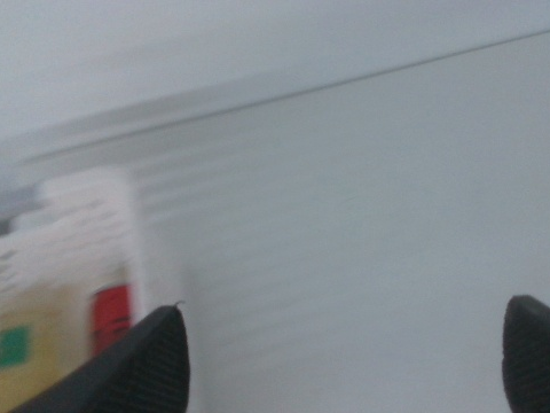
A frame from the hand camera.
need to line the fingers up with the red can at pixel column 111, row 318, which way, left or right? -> left
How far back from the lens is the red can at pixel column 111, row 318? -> approximately 38.7 centimetres
